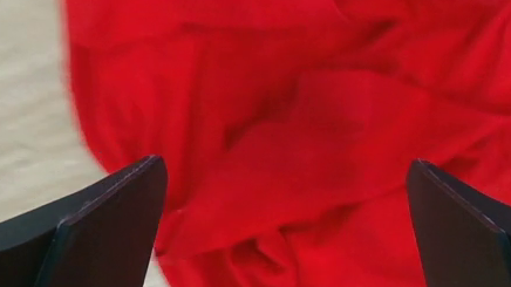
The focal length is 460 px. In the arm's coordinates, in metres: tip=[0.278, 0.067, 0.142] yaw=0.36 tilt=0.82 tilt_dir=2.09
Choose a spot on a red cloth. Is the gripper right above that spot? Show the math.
Red cloth: at (291, 62)
Spot straight below the gripper: (321, 131)
Offset right in the image ≈ -0.019 m
Offset up in the image ≈ 0.041 m
Image right, in the arm's axes = (cos(yaw), sin(yaw)) = (cos(0.36), sin(0.36)) = (0.936, 0.352)
Image up, in the arm's axes = (-sin(yaw), cos(yaw)) = (-0.352, 0.936)
Move = offset right * image right + offset up * image up = -0.019 * (0.936, 0.352) + 0.041 * (-0.352, 0.936) = (-0.032, 0.032) m
New position = tip + move = (0.278, 0.067) + (-0.032, 0.032) = (0.246, 0.099) m
Length of the move = sqrt((-0.032)^2 + 0.032^2) = 0.045 m
Lined up (within 0.02 m)? 0.045 >= 0.02, so no
